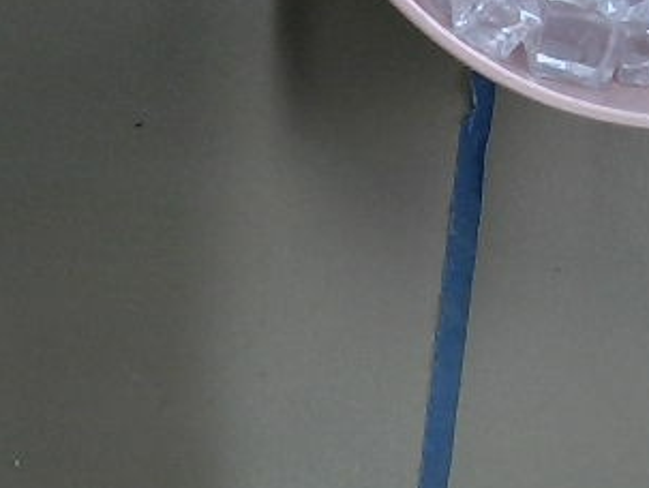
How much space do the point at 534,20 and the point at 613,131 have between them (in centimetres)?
7.8

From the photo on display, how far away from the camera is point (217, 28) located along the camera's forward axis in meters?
0.327

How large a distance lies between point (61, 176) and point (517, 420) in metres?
0.173

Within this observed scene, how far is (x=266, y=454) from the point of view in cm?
34.0

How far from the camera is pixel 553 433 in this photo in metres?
0.336

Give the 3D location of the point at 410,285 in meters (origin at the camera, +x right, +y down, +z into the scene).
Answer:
(0.029, 0.014, 0.333)

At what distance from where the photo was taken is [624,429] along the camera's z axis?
0.335 m

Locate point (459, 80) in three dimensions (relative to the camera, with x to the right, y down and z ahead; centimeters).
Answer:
(4.5, -5.4, 32.5)

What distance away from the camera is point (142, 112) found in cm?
33.0

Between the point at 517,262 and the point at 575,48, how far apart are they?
0.090 meters

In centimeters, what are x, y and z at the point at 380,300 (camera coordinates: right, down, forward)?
(1.9, 1.9, 33.4)

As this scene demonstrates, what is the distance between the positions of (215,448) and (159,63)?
13.0 centimetres

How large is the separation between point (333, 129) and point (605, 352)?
0.392ft

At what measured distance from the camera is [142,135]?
1.087ft

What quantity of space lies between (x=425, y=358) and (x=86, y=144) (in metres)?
0.133

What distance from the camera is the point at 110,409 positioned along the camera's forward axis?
34.1 cm

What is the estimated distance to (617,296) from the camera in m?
0.330

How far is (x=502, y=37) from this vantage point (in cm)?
26.1
